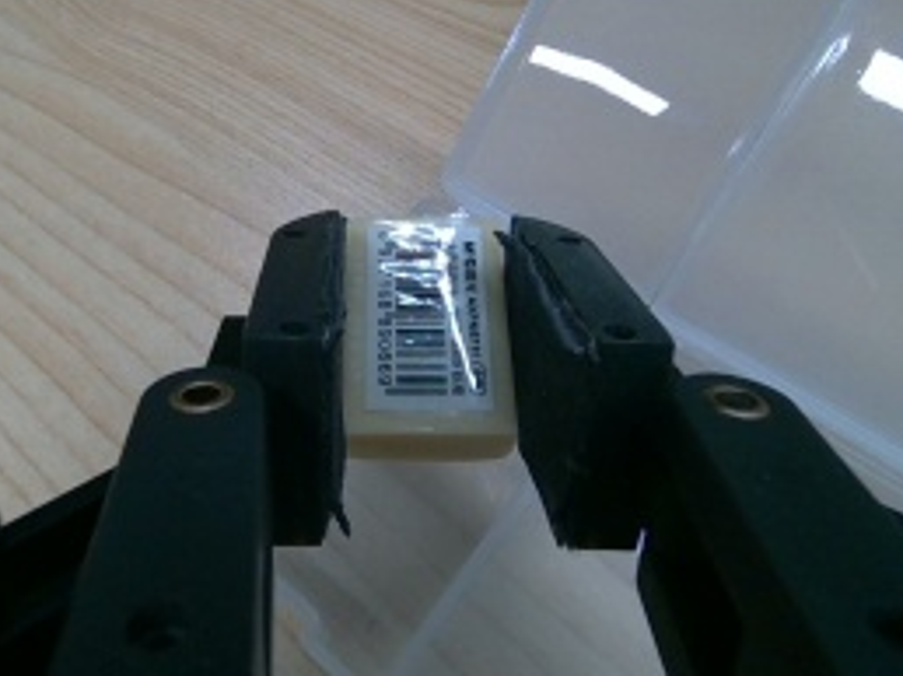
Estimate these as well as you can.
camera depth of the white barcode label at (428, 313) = 10 centimetres
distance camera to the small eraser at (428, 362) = 10 centimetres
